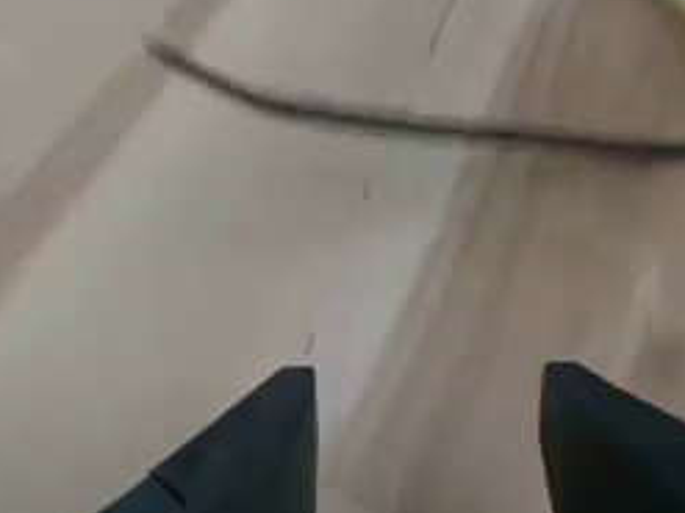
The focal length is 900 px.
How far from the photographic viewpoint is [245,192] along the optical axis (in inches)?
5.42

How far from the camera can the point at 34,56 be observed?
141mm

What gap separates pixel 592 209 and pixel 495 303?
29mm

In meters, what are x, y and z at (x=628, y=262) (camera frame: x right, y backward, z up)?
(0.048, -0.152, -0.001)

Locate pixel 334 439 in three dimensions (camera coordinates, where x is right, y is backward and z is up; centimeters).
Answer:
(-0.1, -12.2, -2.5)

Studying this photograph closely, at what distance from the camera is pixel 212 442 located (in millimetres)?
80

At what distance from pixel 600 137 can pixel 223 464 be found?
11.3cm

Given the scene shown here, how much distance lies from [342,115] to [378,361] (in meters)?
0.044

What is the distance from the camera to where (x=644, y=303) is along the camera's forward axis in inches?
5.85

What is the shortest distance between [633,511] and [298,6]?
0.361ft

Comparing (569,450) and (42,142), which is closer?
(569,450)

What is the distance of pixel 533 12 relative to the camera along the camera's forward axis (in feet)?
0.580

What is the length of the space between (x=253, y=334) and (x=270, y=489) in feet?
0.181

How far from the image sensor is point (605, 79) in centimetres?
17.3

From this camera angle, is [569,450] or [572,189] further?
[572,189]

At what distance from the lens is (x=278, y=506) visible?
0.074 m

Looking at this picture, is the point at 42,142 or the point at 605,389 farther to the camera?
the point at 42,142

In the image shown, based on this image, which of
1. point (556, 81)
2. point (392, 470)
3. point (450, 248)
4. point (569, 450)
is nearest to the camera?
point (569, 450)

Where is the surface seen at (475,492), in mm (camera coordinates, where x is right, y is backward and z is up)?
(18, -124, -32)

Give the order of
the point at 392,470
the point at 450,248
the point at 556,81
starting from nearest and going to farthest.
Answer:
1. the point at 392,470
2. the point at 450,248
3. the point at 556,81

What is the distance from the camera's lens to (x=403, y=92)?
157 mm

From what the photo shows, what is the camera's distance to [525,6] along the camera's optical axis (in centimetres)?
17.6

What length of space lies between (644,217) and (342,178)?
55 mm
